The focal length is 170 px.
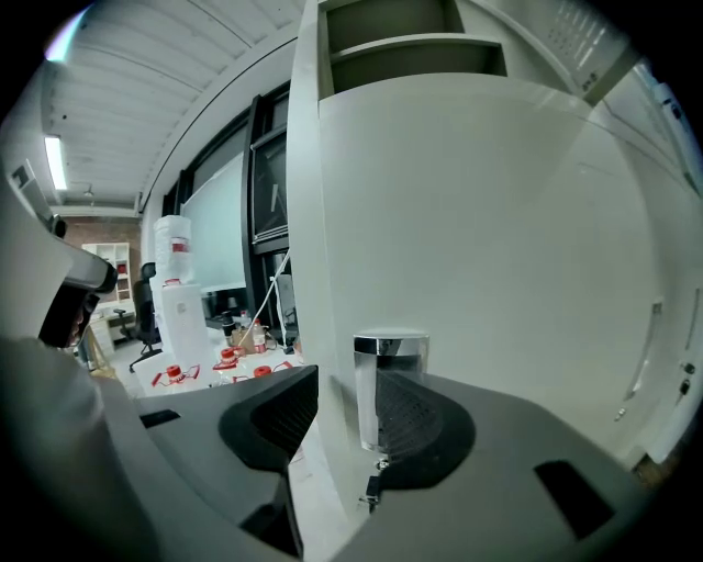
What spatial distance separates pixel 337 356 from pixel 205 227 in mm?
2089

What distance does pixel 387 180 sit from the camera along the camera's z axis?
87 mm

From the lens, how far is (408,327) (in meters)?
0.10

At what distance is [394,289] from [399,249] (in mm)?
24

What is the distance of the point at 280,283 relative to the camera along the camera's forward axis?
48.85 inches

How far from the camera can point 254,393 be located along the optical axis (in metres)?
0.07

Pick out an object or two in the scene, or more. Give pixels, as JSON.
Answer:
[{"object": "chrome knob", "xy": [367, 397]}, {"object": "shut locker door", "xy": [494, 240]}, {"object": "white water dispenser", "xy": [175, 285]}]

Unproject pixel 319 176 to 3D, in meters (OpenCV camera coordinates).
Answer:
(-0.018, -0.068, 0.092)

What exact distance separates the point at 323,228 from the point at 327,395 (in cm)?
11.8

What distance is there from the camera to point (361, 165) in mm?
80

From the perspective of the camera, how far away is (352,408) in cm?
11.5

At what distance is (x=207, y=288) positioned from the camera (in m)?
1.49

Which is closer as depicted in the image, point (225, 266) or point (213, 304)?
point (225, 266)

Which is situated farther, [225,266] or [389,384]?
[225,266]

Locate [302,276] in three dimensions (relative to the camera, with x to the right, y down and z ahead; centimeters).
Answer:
(-2.9, -0.6, 10.4)

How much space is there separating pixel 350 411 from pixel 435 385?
8.1 cm

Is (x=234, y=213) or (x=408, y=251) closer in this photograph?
(x=408, y=251)

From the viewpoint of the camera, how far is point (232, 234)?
1234 mm
